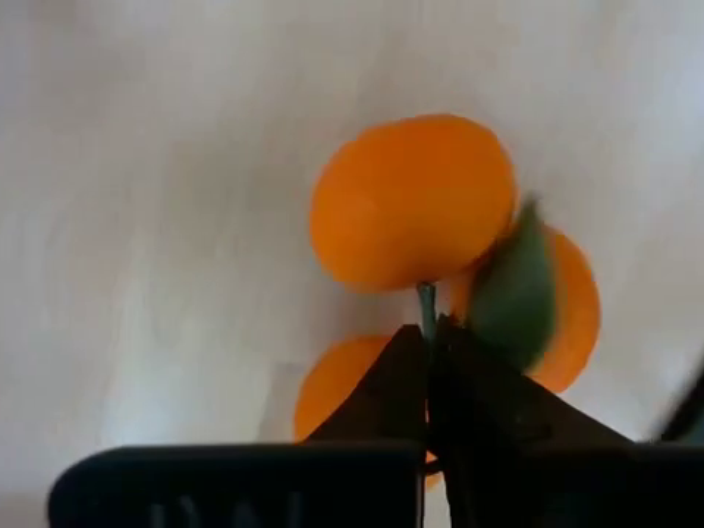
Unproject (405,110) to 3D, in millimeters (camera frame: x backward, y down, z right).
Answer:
(-127, -41, 15)

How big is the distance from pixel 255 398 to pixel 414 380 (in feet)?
0.30

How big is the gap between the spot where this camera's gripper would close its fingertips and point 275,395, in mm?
66

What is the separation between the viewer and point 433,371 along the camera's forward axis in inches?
3.35

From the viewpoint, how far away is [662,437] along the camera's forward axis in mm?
180

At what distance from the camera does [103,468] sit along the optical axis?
3.6 centimetres

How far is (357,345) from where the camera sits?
147 mm

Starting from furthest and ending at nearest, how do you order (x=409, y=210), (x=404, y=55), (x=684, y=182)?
1. (x=684, y=182)
2. (x=404, y=55)
3. (x=409, y=210)

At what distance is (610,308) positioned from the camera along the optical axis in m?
0.16

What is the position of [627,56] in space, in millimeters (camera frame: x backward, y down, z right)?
(-127, -58, 77)

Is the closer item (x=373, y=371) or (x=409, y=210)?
(x=373, y=371)

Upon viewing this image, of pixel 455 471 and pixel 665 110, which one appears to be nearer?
pixel 455 471

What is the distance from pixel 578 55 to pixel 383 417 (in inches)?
4.55

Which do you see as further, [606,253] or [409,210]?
[606,253]

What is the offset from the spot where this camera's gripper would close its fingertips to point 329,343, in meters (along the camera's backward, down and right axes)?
(-0.041, 0.005, -0.025)

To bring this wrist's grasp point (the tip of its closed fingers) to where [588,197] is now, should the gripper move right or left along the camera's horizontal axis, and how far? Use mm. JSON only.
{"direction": "right", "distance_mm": 55}

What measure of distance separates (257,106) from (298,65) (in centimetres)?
1.5

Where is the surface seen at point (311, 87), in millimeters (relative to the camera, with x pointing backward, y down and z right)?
(-123, -45, -10)

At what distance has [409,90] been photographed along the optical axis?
12.5 centimetres

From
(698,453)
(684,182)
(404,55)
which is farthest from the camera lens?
(684,182)

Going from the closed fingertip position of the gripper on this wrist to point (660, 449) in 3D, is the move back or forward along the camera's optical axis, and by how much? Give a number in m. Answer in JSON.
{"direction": "back", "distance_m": 0.075}

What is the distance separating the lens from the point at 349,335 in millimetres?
149

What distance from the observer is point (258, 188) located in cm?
13.1

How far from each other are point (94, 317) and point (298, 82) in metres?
0.09

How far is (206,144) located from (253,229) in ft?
0.08

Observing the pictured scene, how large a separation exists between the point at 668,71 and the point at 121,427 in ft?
0.64

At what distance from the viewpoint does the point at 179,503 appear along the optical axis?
3.6cm
